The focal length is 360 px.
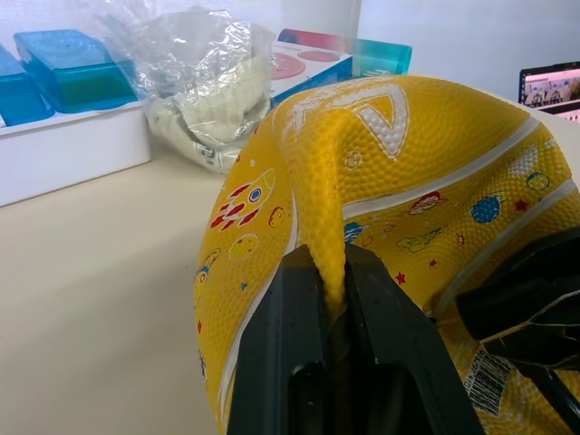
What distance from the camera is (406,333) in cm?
6.2

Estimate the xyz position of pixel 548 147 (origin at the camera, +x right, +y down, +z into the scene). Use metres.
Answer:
(0.093, -0.026, 0.128)

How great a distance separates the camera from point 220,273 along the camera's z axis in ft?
0.422

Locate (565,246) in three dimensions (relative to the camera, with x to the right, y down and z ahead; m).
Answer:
(0.095, 0.010, 0.122)

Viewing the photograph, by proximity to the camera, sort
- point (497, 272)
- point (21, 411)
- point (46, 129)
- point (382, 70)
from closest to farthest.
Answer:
point (497, 272), point (21, 411), point (46, 129), point (382, 70)

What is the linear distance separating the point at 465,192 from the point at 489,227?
0.025 m

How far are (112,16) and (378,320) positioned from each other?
46.7cm

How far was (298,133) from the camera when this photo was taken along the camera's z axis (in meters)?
0.092

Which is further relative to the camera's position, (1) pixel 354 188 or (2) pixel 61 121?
(2) pixel 61 121

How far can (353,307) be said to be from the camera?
0.222ft

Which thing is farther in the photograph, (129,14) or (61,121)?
(129,14)

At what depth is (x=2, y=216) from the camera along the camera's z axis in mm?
296

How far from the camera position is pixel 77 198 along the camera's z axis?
320 mm

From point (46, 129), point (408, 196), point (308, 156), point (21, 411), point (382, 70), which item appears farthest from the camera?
point (382, 70)

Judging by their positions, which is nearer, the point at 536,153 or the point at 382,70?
the point at 536,153

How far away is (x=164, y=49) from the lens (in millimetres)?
317

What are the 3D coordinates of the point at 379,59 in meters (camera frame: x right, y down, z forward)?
(0.141, -0.253, 0.568)

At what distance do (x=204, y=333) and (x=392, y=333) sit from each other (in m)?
0.077

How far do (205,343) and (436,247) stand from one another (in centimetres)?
9.6

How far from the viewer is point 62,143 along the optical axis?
297 mm

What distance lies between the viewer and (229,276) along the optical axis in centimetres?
12.2

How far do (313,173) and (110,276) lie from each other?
0.221 metres

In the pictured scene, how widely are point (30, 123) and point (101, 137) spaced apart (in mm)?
55
